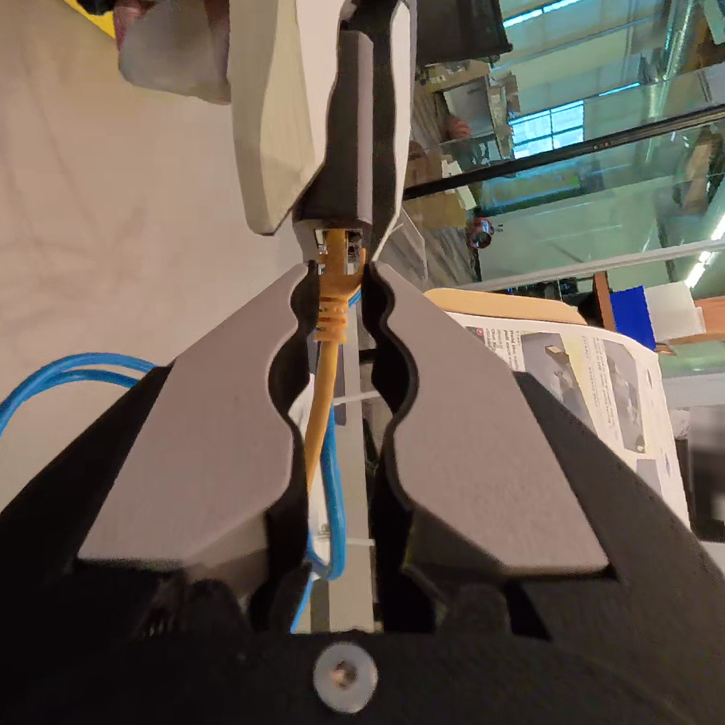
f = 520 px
need distance point x=207, y=535 to point x=356, y=547
A: 58 inches
B: 278 inches
C: 27 inches
D: 127 inches
C

Say the depth of point x=200, y=170.
A: 32 inches
B: 19 inches
C: 6 inches
D: 11 inches
B

Range to point x=635, y=477?
A: 3 inches
B: 7 inches
A

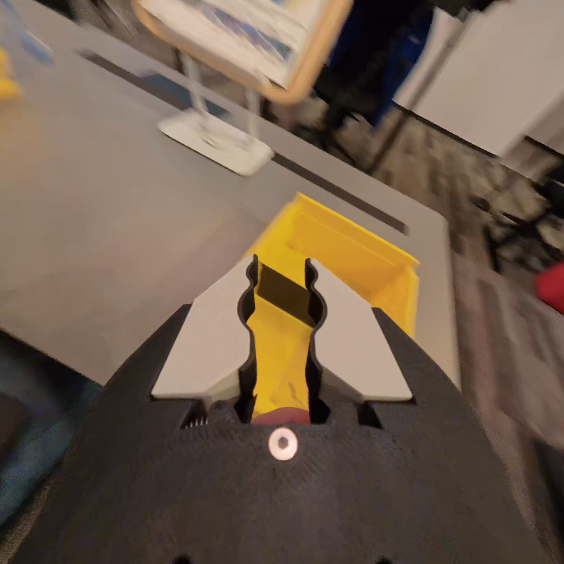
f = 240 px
need distance the yellow bin near x=351, y=253 to point x=521, y=124
A: 346 inches
B: 611 inches
C: 195 inches
C

Say the depth of the yellow bin near x=351, y=253.
A: 16 inches
B: 26 inches
A

Range to point x=42, y=154?
A: 16 inches
B: 11 inches
A

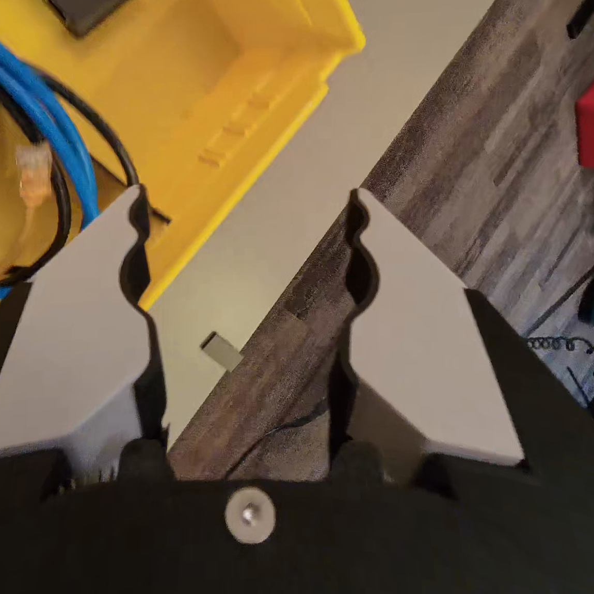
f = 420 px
need distance point x=247, y=510 to point x=567, y=142
A: 104 inches
B: 181 inches
A

Say the depth of point x=404, y=81.
A: 30 inches
B: 43 inches
C: 15 inches
D: 21 inches
C

Range to point x=546, y=147?
A: 50 inches
B: 130 inches
C: 209 inches
D: 81 inches
D

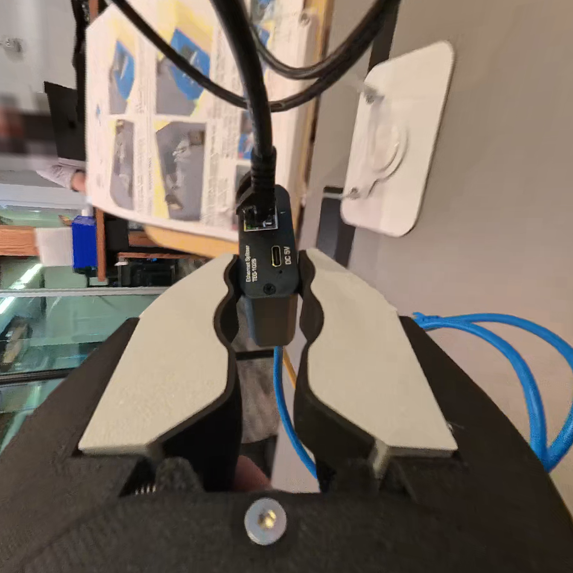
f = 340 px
need distance the printed sheet near x=196, y=103 to the grey table near x=546, y=183
A: 15 inches
B: 9 inches
A

Say the depth of the grey table near x=546, y=183.
A: 6 inches
B: 12 inches
C: 27 inches
B

Range to the printed sheet near x=196, y=103?
A: 31 inches
B: 5 inches
C: 9 inches
D: 17 inches
D

